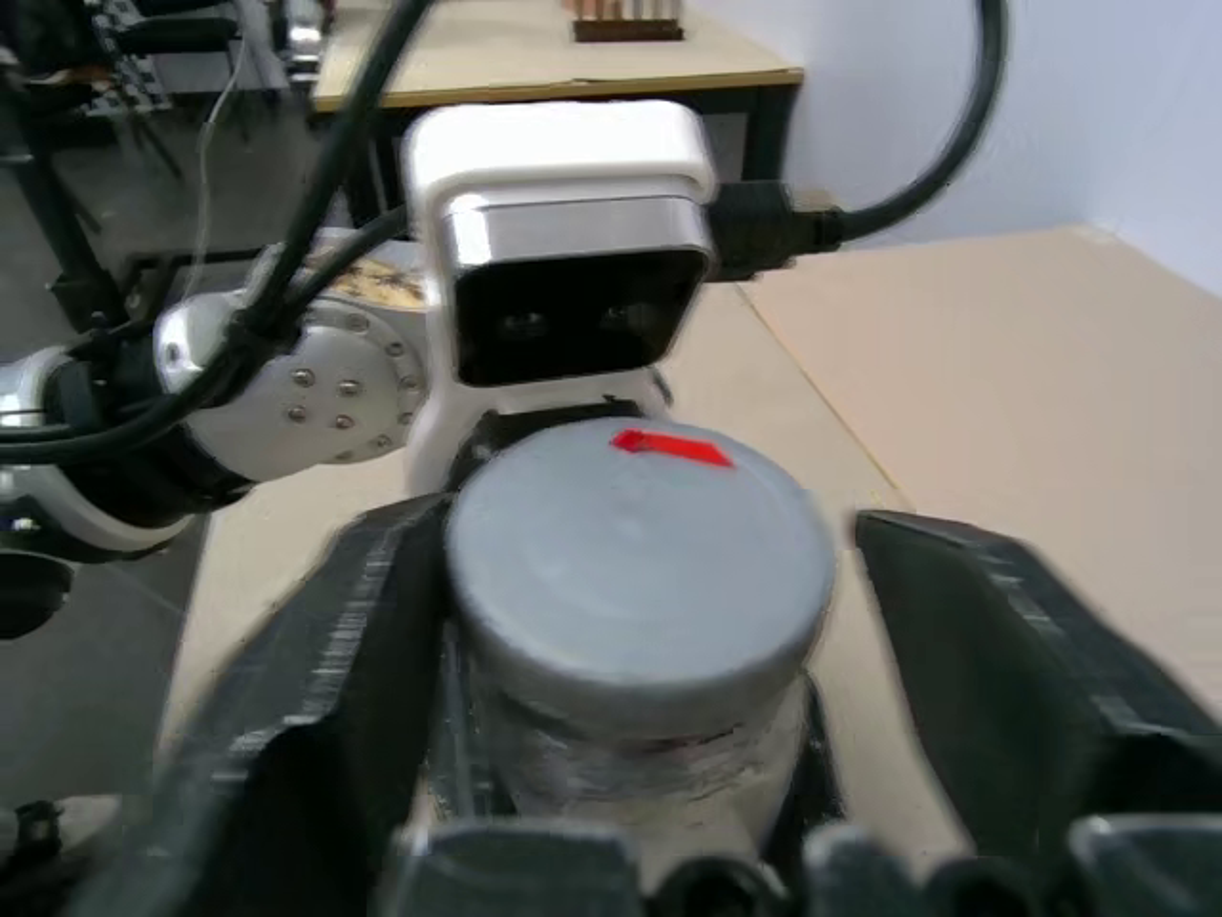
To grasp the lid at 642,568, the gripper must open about 43 mm.
